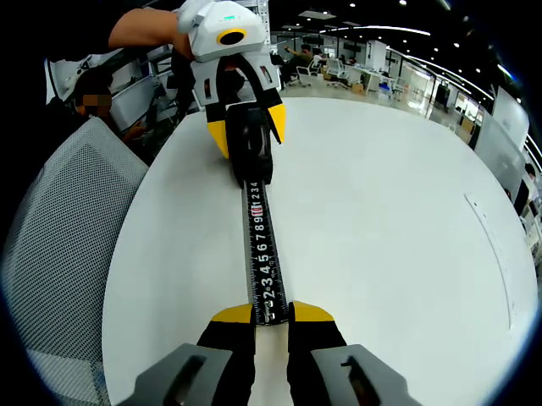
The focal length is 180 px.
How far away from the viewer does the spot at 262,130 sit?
That's 17.8 cm.

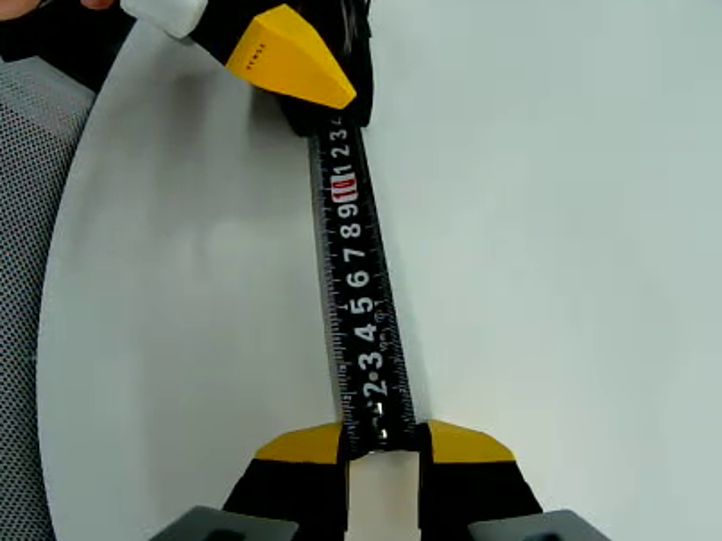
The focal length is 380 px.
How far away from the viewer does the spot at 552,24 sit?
That's 18.8 cm.

